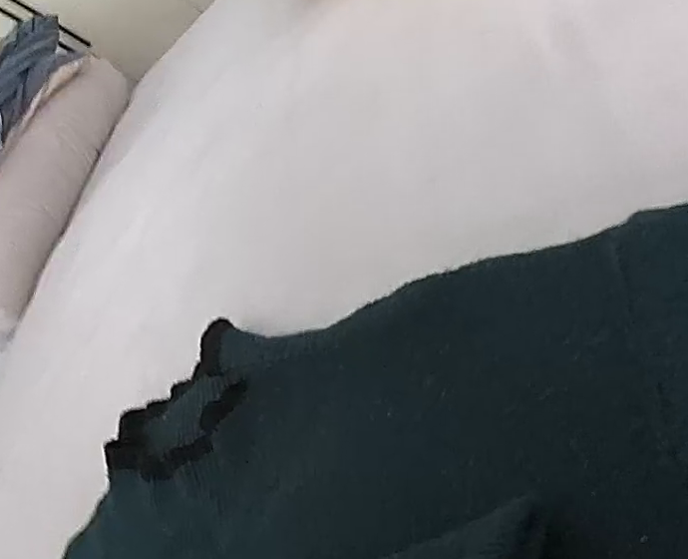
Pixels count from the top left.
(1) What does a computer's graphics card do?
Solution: It processes and produces the images shown on the screen.
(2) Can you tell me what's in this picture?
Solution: A dark green-blue knitted garment with black wavy trim lies on a pale surface, with a pale padded shape and some blue fabric at the upper left.
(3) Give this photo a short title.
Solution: Dark garment on white surface
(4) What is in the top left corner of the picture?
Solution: It is a piece of blue striped fabric, next to some thin black bars.
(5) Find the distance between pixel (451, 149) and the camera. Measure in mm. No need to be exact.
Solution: Roughly 233 mm.
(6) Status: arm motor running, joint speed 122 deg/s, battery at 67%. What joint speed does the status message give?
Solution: 122 deg/s
